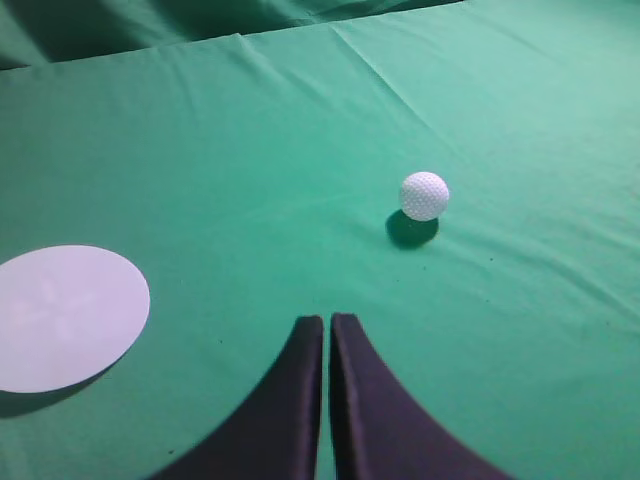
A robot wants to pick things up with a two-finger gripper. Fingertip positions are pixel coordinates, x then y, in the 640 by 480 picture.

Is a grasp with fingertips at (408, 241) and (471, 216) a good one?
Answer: No

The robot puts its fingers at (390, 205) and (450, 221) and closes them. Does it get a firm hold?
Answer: Yes

